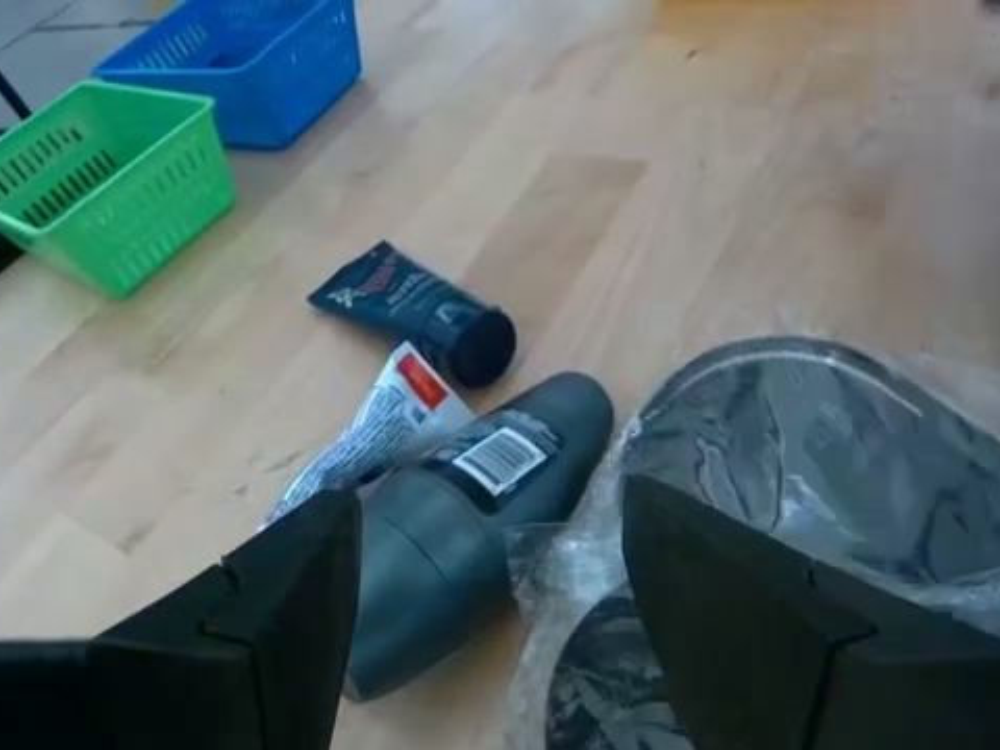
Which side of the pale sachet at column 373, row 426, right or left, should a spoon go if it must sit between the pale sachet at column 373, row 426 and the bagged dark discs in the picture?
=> Right
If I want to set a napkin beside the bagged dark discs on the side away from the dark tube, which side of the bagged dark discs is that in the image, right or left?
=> Right
